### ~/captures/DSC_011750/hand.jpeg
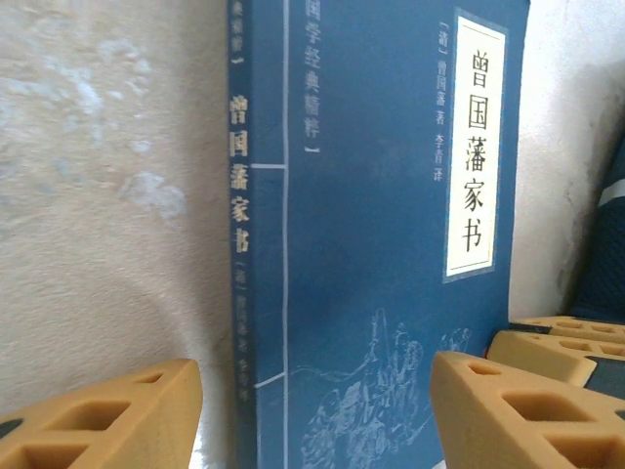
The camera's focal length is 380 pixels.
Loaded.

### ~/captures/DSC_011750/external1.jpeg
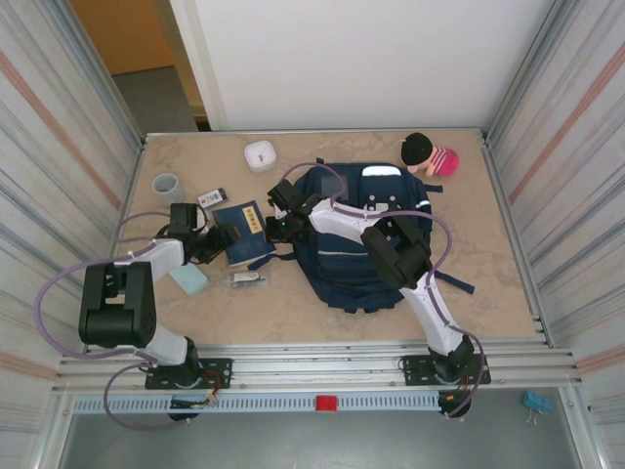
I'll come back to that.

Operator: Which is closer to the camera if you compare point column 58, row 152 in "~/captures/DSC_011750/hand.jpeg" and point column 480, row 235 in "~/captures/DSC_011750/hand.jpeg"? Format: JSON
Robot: {"result": "point column 58, row 152 in \"~/captures/DSC_011750/hand.jpeg\""}
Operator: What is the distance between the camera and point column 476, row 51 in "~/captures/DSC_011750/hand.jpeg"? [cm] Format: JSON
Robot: {"result_cm": 13.5}
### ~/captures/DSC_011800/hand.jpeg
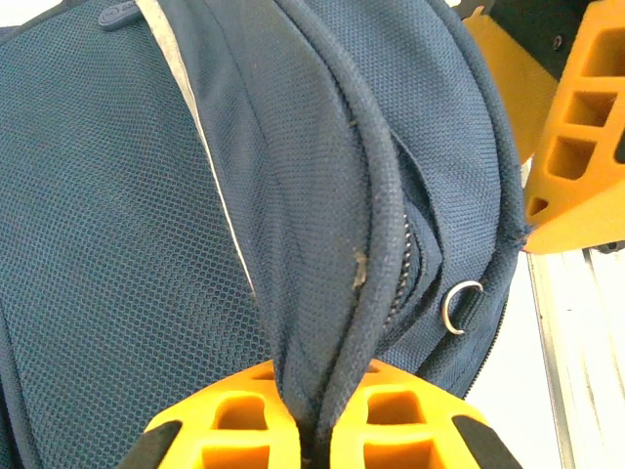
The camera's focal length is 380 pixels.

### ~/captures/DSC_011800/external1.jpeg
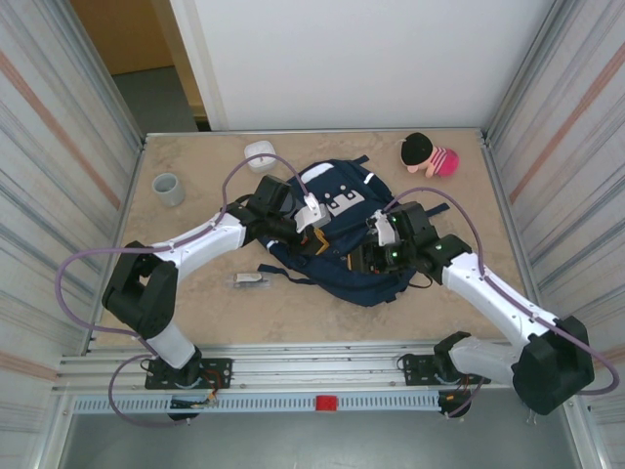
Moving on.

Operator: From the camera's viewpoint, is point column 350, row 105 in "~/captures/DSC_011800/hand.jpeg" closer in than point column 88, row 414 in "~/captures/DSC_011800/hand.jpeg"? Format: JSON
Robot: {"result": true}
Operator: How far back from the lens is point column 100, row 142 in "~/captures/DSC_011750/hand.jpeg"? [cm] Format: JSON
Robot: {"result_cm": 8.6}
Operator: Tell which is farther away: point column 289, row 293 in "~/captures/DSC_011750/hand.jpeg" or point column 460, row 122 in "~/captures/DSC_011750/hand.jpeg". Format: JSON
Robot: {"result": "point column 460, row 122 in \"~/captures/DSC_011750/hand.jpeg\""}
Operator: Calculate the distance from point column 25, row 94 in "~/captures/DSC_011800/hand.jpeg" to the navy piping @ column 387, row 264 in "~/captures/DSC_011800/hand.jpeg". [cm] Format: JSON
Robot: {"result_cm": 22.0}
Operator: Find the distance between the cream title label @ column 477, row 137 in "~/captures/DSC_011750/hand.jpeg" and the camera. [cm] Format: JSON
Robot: {"result_cm": 14.2}
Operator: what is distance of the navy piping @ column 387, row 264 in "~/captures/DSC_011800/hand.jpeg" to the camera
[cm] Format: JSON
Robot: {"result_cm": 6.9}
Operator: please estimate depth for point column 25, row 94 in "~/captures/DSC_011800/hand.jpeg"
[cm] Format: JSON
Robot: {"result_cm": 19.7}
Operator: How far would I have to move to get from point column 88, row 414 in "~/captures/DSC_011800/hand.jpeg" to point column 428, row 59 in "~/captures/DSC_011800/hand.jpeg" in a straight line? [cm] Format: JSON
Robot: {"result_cm": 16.0}
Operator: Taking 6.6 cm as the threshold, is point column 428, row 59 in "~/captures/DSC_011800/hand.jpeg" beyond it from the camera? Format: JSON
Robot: {"result": true}
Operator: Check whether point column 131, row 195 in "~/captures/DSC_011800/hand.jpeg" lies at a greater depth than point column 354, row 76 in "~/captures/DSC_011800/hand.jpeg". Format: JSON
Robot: {"result": true}
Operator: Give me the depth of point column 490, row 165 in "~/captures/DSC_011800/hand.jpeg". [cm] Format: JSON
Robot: {"result_cm": 9.1}
